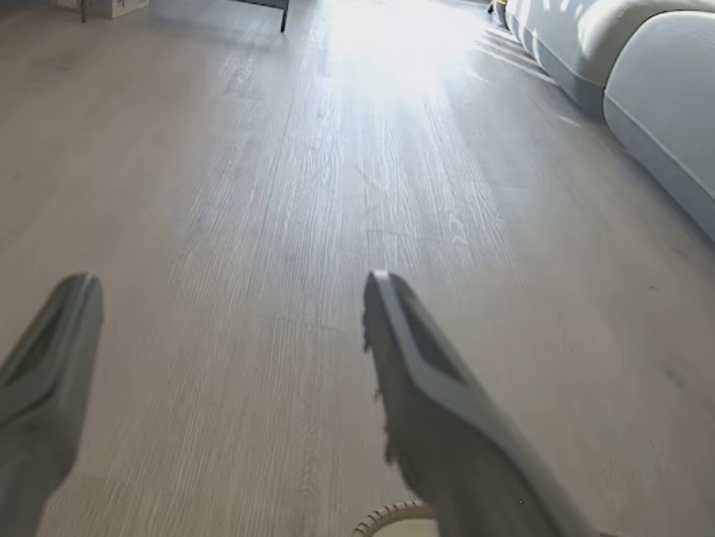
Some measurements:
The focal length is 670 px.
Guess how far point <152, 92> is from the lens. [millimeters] 1523mm
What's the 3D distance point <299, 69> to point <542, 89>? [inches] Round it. 30in
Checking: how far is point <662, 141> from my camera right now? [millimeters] 1443mm
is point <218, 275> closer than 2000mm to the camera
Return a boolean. true
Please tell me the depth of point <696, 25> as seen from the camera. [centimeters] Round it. 149cm
